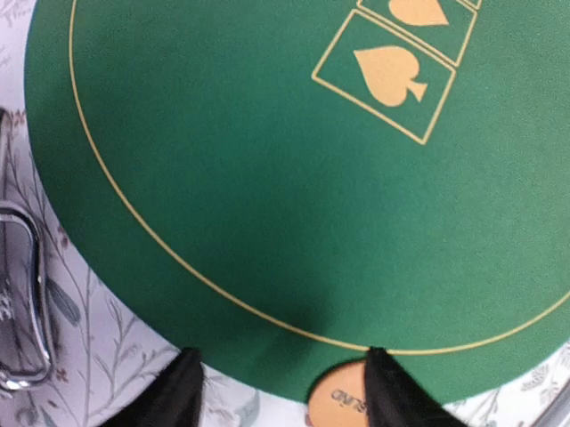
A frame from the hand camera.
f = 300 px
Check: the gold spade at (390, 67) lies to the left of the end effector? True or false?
false

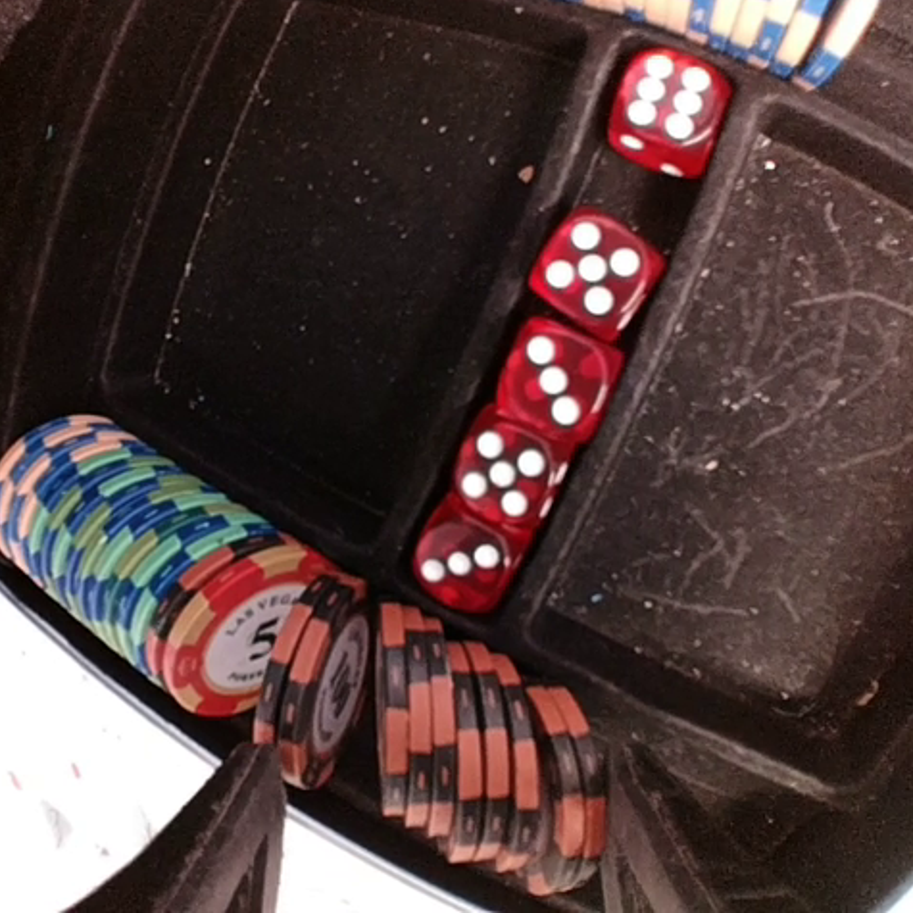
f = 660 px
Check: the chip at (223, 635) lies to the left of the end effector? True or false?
true

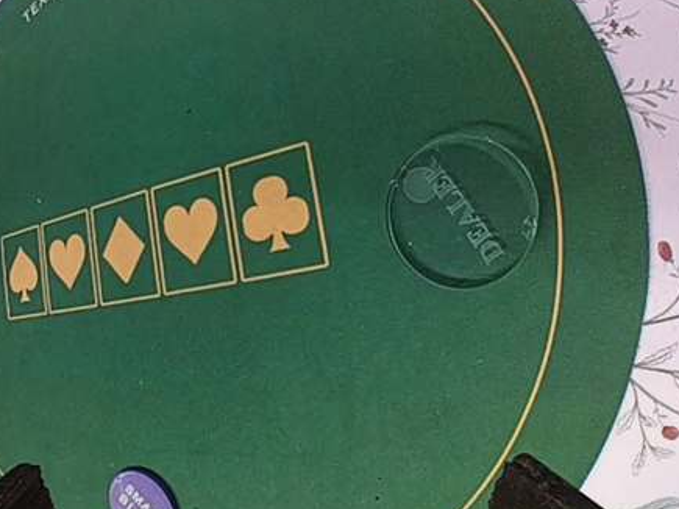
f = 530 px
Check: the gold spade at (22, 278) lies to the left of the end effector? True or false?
true

